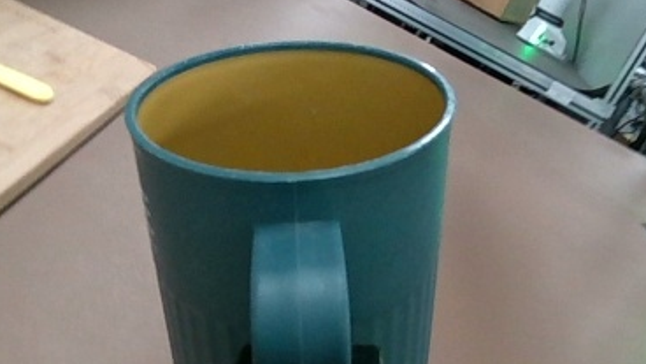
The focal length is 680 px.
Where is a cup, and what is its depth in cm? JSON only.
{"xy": [294, 159], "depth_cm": 20.1}
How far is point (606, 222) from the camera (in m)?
0.957
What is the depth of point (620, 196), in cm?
115.4
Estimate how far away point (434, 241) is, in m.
0.161
